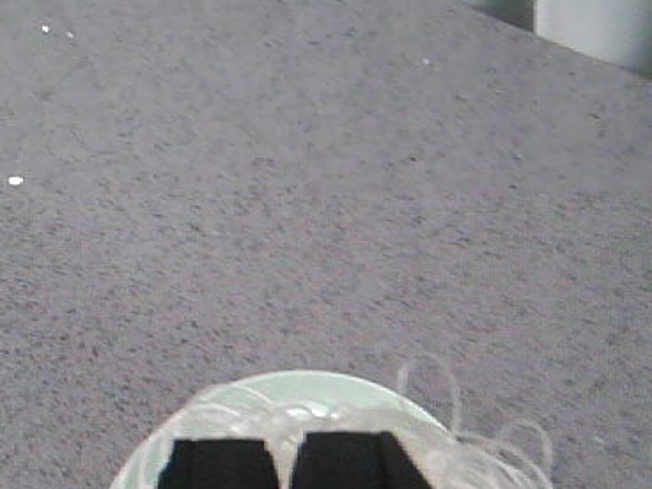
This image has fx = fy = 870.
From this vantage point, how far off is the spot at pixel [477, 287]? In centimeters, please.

45.9cm

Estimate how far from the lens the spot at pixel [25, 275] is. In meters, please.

0.518m

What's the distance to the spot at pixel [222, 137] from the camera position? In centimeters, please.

56.7cm

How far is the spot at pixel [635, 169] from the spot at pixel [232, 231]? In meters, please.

0.226m

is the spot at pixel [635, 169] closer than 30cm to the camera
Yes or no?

no

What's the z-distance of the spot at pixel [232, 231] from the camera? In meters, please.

0.513m

